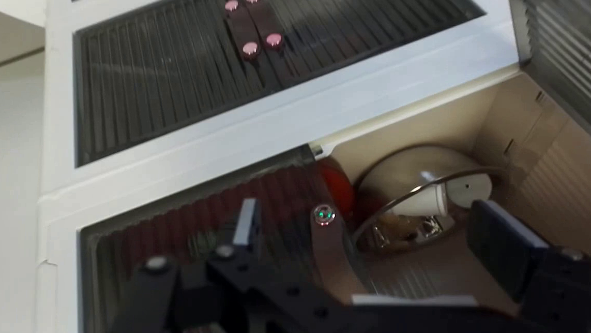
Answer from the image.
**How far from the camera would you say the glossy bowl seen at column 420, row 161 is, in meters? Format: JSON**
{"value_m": 0.421}

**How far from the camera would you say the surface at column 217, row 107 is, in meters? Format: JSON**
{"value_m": 0.348}

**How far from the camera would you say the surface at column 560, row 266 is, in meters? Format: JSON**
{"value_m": 0.113}

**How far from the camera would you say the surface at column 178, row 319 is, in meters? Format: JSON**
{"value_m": 0.101}

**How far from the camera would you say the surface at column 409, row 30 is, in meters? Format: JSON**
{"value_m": 0.353}

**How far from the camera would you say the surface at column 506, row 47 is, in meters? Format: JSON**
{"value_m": 0.321}

